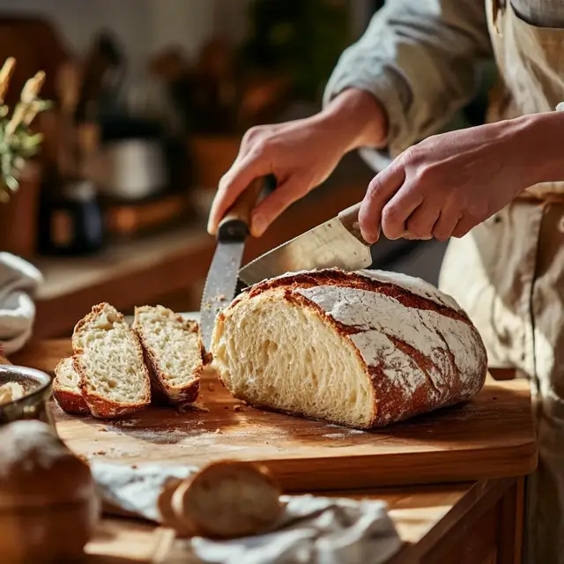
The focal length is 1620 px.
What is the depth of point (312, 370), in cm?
151.0
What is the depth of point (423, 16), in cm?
180.7
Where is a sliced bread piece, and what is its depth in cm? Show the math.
Position in the image: (109, 364)
Opposite edges: (94, 306), (122, 414)
Size in pixels = sqrt((122 - 94)^2 + (414 - 306)^2) = 112 px
Physical size ≈ 10.5 cm
Depth = focal length * physical size / size in pixels = 1620 * 10.5 / 112 = 151.9 cm
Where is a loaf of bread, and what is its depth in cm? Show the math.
Position in the image: (349, 346)
Opposite edges: (214, 341), (484, 354)
Size in pixels = sqrt((484 - 214)^2 + (354 - 341)^2) = 270 px
Physical size ≈ 25.2 cm
Depth = focal length * physical size / size in pixels = 1620 * 25.2 / 270 = 151.2 cm
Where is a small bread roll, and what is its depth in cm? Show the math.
Position in the image: (226, 500)
Opposite edges: (161, 510), (280, 493)
Size in pixels = sqrt((280 - 161)^2 + (510 - 493)^2) = 120 px
Physical size ≈ 9.1 cm
Depth = focal length * physical size / size in pixels = 1620 * 9.1 / 120 = 122.8 cm
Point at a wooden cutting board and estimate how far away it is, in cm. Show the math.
Position in the image: (315, 443)
Opposite edges: (57, 422), (533, 450)
Size in pixels = sqrt((533 - 57)^2 + (450 - 422)^2) = 477 px
Physical size ≈ 42.5 cm
Depth = focal length * physical size / size in pixels = 1620 * 42.5 / 477 = 144.3 cm
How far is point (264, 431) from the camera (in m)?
1.467
